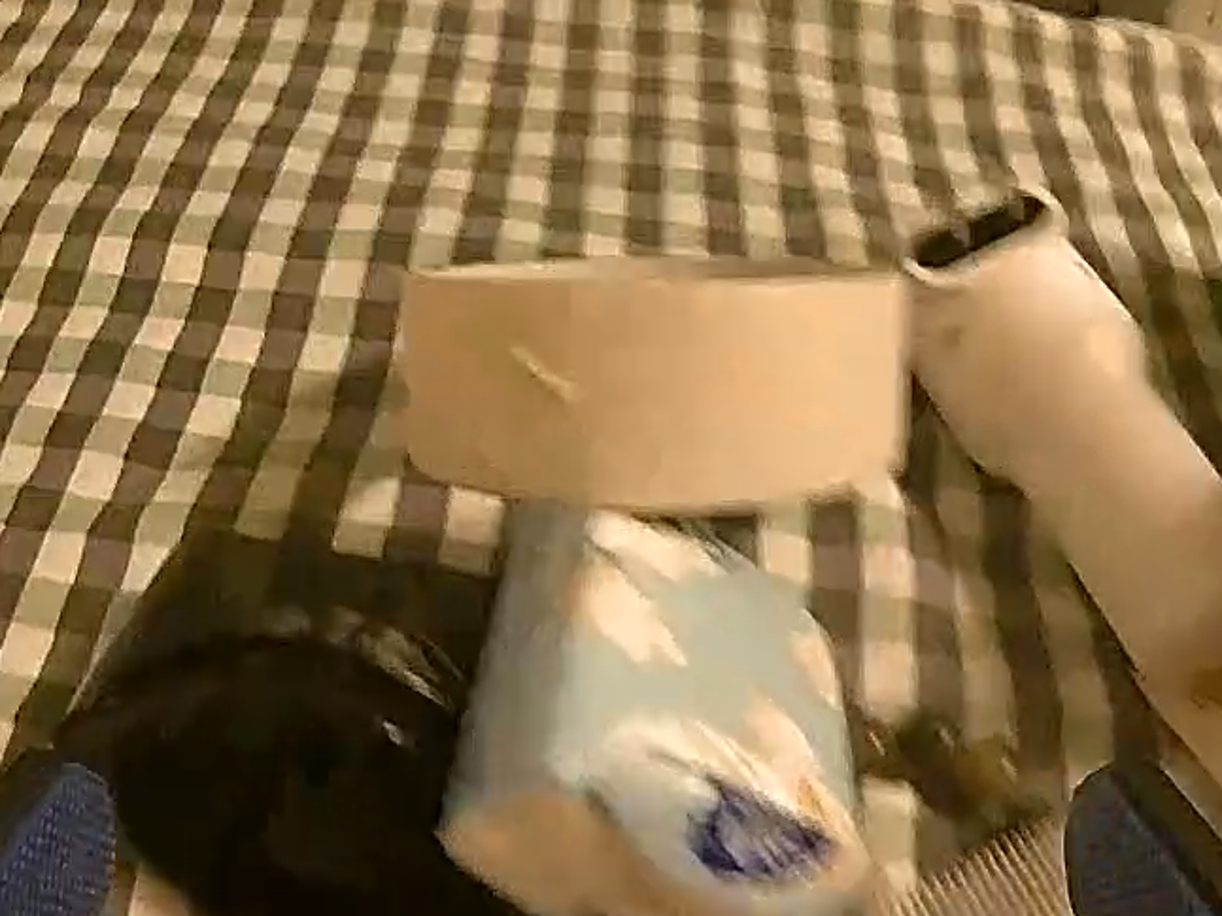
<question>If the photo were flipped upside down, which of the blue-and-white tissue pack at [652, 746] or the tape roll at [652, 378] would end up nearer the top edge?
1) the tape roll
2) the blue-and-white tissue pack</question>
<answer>2) the blue-and-white tissue pack</answer>
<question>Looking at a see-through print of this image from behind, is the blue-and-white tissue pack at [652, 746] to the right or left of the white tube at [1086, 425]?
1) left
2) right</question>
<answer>2) right</answer>
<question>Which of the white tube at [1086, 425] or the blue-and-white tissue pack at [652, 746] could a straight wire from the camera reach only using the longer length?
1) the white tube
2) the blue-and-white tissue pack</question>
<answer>1) the white tube</answer>
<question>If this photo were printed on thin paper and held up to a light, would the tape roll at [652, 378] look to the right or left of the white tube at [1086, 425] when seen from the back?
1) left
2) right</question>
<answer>2) right</answer>
